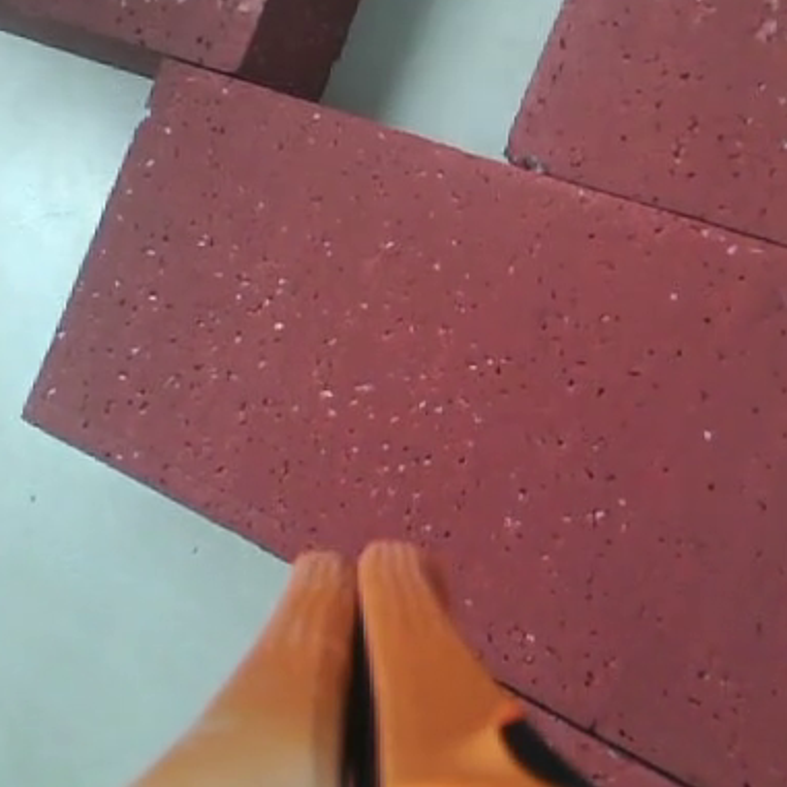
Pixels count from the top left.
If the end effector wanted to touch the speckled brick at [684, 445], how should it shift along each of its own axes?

7.6 centimetres right; 3.1 centimetres down; 11.4 centimetres forward.

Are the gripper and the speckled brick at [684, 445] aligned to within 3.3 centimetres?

No.

